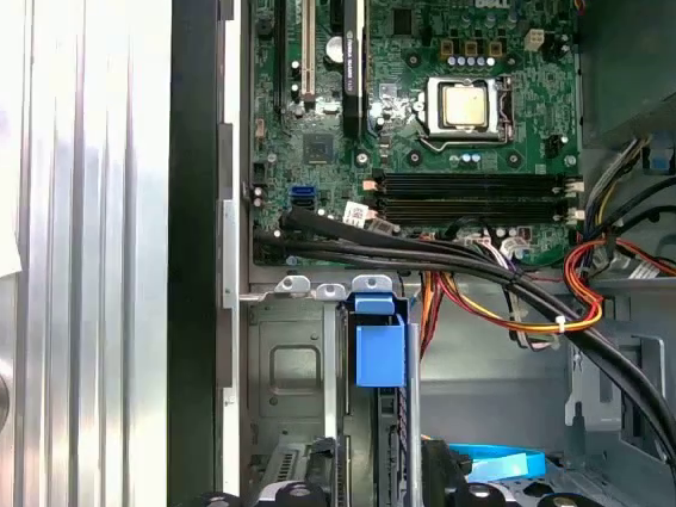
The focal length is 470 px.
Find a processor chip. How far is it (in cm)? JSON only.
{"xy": [464, 103], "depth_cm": 34.8}
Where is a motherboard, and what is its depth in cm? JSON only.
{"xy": [416, 105], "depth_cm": 35.0}
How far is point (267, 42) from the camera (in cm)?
34.7
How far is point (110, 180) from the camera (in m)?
0.357
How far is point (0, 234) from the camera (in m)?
0.351
